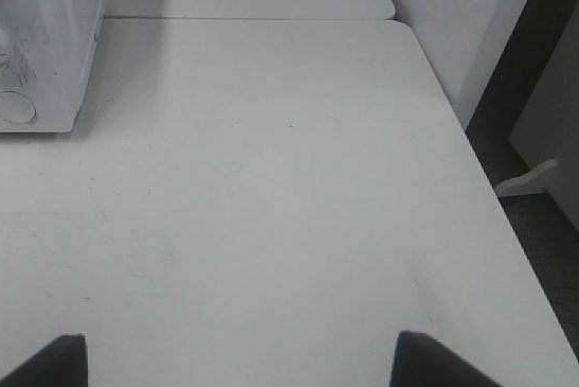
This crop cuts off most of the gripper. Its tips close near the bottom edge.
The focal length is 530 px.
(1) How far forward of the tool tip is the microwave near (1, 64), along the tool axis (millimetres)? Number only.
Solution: 356
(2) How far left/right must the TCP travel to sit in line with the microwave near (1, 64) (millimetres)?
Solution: left: 186
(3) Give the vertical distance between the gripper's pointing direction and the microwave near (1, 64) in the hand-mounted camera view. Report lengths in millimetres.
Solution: up: 46
